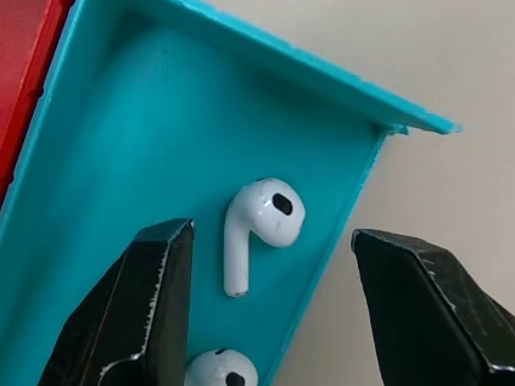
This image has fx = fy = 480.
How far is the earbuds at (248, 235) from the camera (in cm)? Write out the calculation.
Physical size ≈ 2.4 cm
Edges: (223, 264), (291, 189)
Apparent size = √((291 - 223)² + (264 - 189)²) = 101 px
Depth = focal length · physical size / apparent size = 480 · 2.4 / 101 = 11.4 cm
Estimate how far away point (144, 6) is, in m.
0.093
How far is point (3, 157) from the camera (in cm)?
8.6
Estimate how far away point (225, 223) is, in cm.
11.5
